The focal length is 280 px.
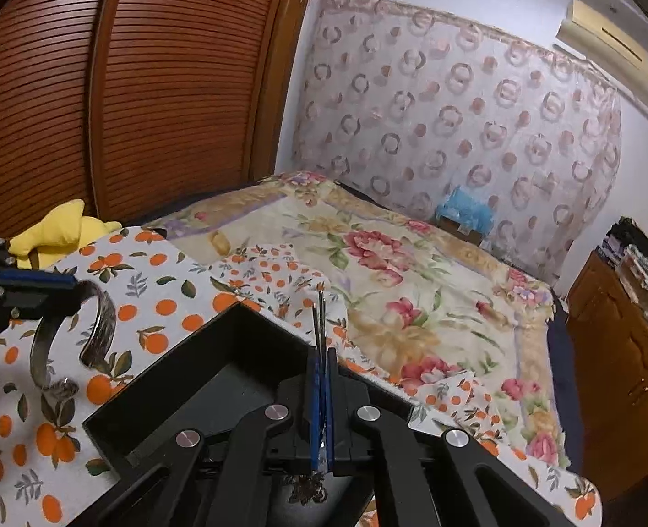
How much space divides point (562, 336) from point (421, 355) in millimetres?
731

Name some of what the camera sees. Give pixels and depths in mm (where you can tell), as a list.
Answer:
- box (172, 368): 138 mm
- bracelet (103, 326)

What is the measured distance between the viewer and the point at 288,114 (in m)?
1.987

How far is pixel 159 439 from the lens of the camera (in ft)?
0.428

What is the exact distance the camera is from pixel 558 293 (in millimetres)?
1511

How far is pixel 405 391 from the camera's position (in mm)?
501

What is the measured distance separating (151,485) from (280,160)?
2.340 m

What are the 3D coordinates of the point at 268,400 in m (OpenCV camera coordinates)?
(-0.039, 0.095, 0.178)

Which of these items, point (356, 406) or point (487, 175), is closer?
point (356, 406)

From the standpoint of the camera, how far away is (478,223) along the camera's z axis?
1.628 m

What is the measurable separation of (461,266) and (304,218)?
0.649 meters

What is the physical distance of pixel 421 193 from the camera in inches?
72.67

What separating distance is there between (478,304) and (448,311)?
0.532 feet

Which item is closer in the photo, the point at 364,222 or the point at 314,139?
the point at 364,222

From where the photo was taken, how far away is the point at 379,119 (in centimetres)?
175.4

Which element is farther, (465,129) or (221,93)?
(465,129)

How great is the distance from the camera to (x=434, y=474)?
5.8 centimetres

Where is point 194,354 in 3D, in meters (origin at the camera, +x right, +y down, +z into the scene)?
(-0.079, 0.054, 0.152)
